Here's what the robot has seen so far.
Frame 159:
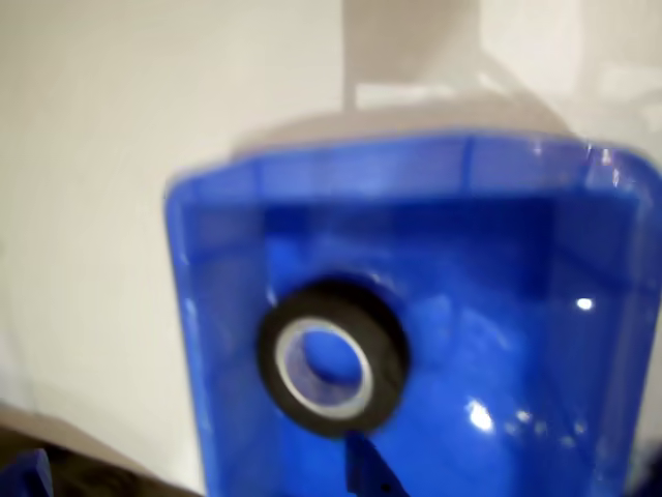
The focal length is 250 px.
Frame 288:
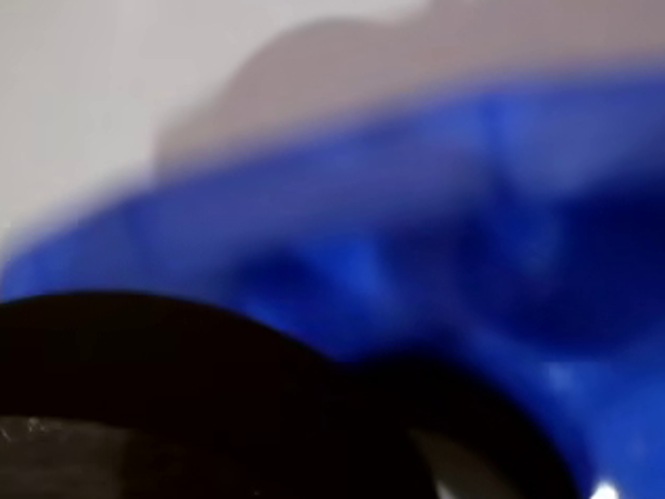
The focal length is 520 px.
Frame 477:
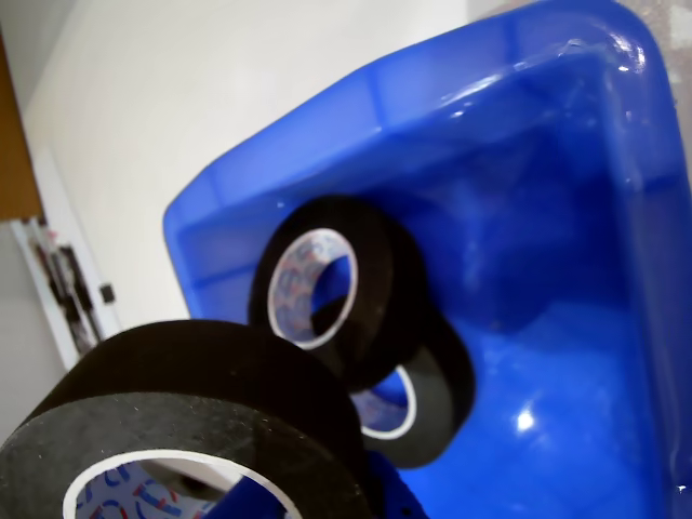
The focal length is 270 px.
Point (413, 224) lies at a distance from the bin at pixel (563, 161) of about 6 centimeters.
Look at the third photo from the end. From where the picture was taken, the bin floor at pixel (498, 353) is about 15 centimeters away.
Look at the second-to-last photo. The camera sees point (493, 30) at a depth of 13 centimeters.
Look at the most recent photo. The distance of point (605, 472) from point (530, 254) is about 11 centimeters.
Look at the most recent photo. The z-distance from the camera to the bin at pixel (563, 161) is 9 centimeters.
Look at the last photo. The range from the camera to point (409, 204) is 13 centimeters.
